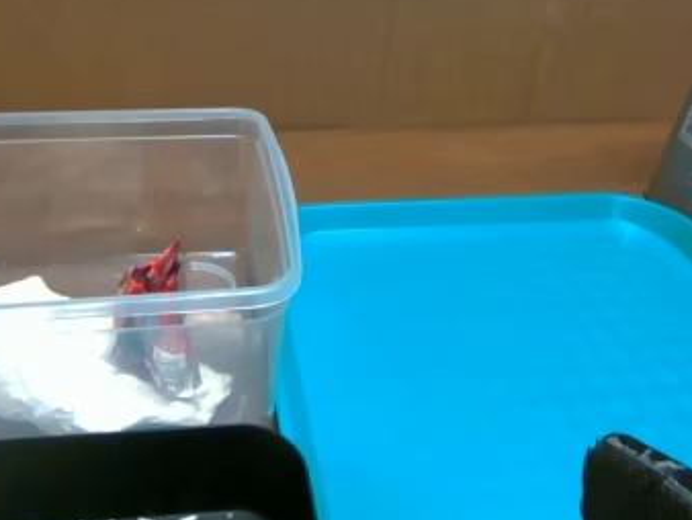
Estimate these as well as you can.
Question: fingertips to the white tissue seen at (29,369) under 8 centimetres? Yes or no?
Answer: No

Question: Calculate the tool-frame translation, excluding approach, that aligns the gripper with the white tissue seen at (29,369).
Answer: Left by 9.3 centimetres, down by 9.0 centimetres

